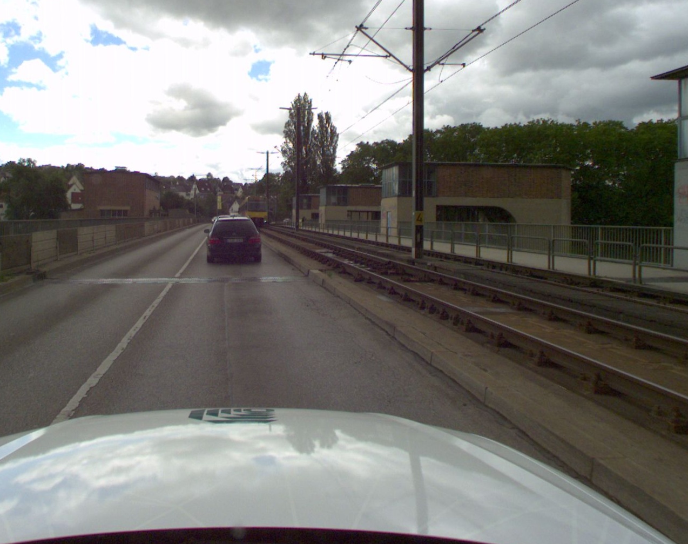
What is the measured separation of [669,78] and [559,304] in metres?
11.2

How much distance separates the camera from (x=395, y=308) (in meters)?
7.76

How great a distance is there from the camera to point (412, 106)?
50.6 feet

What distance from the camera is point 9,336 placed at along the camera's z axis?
5802 millimetres

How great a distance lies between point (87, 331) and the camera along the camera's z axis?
625 centimetres

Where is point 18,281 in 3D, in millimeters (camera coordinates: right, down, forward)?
(-6900, 281, 9989)

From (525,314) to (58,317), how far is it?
21.9 feet

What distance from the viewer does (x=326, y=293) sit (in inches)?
396

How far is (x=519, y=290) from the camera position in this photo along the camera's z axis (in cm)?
1028

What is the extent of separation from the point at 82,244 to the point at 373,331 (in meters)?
13.6

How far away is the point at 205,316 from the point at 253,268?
22.4ft

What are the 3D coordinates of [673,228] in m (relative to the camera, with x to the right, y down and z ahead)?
(8.84, -1.33, 17.14)

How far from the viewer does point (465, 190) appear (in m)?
40.5

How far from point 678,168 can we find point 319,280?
11.3 meters

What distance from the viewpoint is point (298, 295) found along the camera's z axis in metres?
9.78

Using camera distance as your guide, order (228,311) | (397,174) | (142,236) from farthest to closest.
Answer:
1. (397,174)
2. (142,236)
3. (228,311)

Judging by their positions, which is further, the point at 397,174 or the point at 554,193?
the point at 554,193

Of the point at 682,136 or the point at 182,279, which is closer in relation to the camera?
the point at 182,279

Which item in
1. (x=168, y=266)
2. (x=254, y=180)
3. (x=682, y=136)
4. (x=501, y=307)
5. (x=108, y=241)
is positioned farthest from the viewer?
(x=254, y=180)

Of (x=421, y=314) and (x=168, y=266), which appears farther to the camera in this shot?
(x=168, y=266)

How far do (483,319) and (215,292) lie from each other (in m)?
5.13

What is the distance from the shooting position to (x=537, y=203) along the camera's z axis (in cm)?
4180

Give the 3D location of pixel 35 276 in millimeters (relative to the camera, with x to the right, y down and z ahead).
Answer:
(-7171, 178, 11022)
